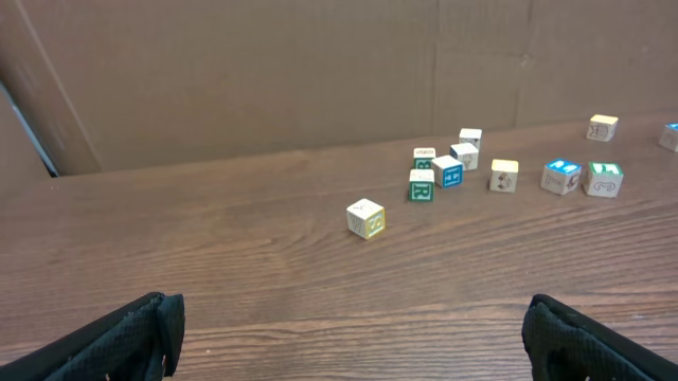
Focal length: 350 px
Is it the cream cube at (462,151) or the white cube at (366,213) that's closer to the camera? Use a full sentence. Out of the cream cube at (462,151) and the white cube at (366,213), closest to the camera is the white cube.
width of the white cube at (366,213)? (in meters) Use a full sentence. The width across the white cube at (366,213) works out to 0.042 m.
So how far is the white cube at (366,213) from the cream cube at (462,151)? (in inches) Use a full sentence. As the crow flies, the white cube at (366,213) to the cream cube at (462,151) is 7.7 in.
